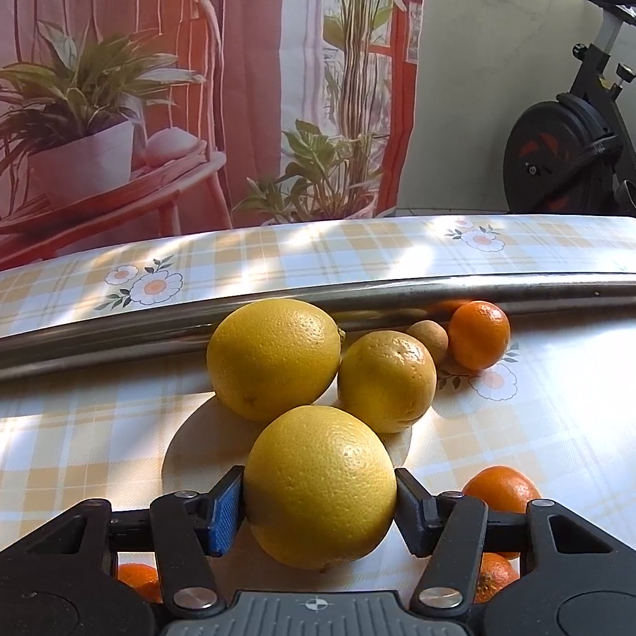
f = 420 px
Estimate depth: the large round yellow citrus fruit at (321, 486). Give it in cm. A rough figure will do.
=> Along the camera's viewing axis, the large round yellow citrus fruit at (321, 486) is 11 cm out.
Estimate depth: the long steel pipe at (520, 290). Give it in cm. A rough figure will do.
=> Along the camera's viewing axis, the long steel pipe at (520, 290) is 23 cm out.
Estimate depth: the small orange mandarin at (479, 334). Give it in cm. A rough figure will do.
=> Along the camera's viewing axis, the small orange mandarin at (479, 334) is 20 cm out.
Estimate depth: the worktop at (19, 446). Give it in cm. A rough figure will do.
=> Along the camera's viewing axis, the worktop at (19, 446) is 18 cm out.
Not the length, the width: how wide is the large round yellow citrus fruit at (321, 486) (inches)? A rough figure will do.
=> The width across the large round yellow citrus fruit at (321, 486) works out to 2 in.
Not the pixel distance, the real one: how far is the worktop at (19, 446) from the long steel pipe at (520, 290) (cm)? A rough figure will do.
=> A straight line from the worktop at (19, 446) to the long steel pipe at (520, 290) would be 30 cm long.
